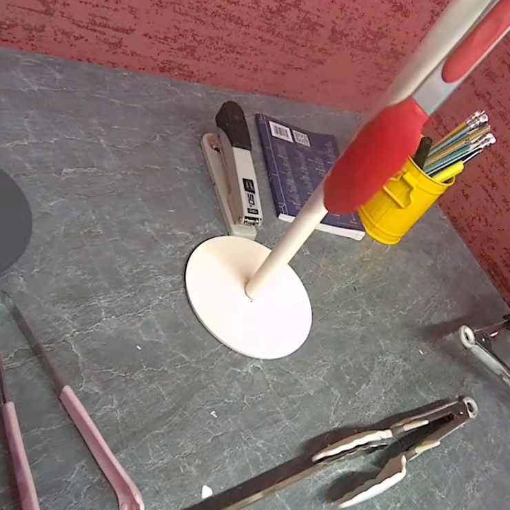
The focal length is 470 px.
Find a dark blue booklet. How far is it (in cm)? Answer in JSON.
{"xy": [302, 154], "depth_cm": 65.9}
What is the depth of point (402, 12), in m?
0.712
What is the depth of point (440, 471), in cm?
48.7
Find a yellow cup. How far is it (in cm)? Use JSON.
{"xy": [412, 191], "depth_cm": 59.7}
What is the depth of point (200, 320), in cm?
42.7
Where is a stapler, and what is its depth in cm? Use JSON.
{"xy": [228, 148], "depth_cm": 51.9}
